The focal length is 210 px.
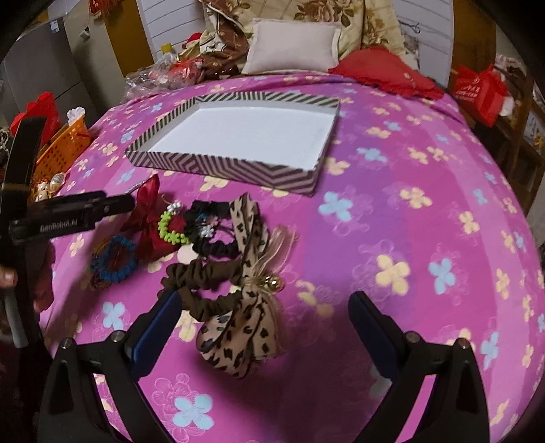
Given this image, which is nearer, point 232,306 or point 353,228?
point 232,306

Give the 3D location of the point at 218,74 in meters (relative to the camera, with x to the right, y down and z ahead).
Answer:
(-0.198, -0.711, 0.724)

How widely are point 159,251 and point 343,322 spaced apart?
0.596 feet

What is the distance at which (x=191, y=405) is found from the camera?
11.6 cm

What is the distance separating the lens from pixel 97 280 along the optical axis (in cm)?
18.8

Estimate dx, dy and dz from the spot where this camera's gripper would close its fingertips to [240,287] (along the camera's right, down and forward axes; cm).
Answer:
(-1.8, 0.5, 2.7)

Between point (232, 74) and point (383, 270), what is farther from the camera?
point (232, 74)

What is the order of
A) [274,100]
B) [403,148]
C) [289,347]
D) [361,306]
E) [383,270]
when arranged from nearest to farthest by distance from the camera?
1. [361,306]
2. [289,347]
3. [383,270]
4. [403,148]
5. [274,100]

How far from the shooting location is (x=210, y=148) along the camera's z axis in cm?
30.1

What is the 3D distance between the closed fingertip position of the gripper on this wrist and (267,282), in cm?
2.9

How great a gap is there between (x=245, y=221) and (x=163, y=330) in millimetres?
104

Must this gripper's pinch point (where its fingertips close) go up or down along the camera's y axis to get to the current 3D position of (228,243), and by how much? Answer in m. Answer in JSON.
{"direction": "up", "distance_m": 0.027}

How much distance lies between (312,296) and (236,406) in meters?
0.108

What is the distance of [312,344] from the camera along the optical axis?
5.41 inches

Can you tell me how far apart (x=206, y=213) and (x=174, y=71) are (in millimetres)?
982

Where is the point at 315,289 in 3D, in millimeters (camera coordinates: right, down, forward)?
(43, 46, 162)

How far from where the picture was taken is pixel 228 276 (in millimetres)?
164

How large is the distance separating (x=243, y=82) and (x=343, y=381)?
68.3 cm

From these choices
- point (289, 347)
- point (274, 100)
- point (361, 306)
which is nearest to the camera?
point (361, 306)

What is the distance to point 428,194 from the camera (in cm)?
20.1

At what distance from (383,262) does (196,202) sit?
0.182 metres

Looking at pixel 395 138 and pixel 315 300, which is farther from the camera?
pixel 395 138

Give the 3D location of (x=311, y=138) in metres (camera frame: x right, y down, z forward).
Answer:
(0.072, -0.141, 0.283)

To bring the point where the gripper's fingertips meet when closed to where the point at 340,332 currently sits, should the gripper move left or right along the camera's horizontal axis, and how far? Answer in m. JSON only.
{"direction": "right", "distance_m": 0.058}

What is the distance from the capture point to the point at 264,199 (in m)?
0.225

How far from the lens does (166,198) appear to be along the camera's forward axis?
9.85 inches

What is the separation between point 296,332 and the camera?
0.144 m
